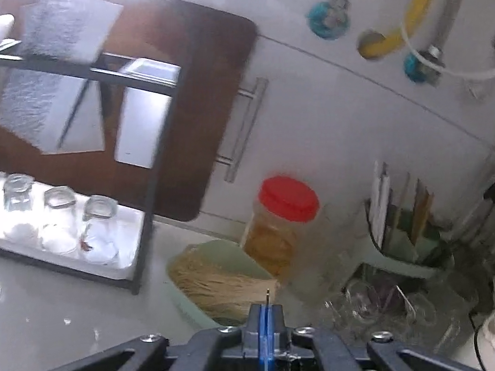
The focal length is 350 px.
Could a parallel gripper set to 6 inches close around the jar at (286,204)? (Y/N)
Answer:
Y
